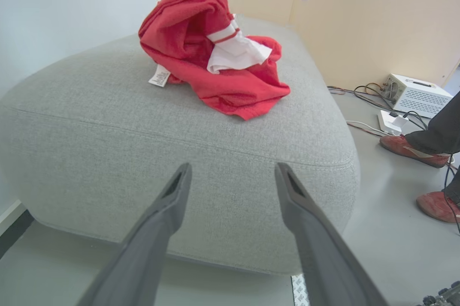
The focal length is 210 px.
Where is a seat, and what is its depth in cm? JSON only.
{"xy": [127, 128], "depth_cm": 25.3}
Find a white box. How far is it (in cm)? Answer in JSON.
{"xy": [417, 94], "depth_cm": 110.6}
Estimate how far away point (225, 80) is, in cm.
25.8
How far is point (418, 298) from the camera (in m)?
0.439
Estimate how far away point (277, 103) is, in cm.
30.2
